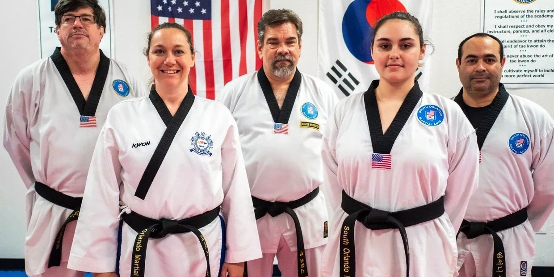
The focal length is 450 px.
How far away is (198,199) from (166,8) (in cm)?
235

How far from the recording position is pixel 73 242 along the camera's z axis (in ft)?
6.26

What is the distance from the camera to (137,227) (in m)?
1.87

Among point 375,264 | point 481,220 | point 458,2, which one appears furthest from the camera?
point 458,2

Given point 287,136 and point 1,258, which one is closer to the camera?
point 287,136

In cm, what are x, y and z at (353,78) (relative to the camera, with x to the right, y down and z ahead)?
(64, -50, 374)

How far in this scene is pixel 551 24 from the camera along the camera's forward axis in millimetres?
3566

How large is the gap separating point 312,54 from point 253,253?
216cm

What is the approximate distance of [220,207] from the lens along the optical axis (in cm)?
209

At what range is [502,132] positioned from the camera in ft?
7.54

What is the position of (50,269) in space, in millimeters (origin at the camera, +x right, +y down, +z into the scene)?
(-1143, 659, 2254)

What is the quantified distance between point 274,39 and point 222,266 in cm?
128

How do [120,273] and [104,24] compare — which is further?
[104,24]

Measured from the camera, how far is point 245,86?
2561mm

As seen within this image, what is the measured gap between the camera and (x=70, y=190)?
7.23 ft

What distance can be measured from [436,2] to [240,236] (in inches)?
105

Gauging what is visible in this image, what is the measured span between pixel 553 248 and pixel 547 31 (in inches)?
70.1

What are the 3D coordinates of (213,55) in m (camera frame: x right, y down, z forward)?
(-0.54, -0.70, 3.78)

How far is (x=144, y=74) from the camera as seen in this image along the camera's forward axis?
12.5 feet

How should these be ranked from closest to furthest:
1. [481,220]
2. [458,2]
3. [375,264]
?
[375,264]
[481,220]
[458,2]

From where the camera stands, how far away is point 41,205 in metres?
2.24

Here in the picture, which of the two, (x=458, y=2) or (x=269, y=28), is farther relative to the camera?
(x=458, y=2)

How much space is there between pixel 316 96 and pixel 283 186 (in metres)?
0.57
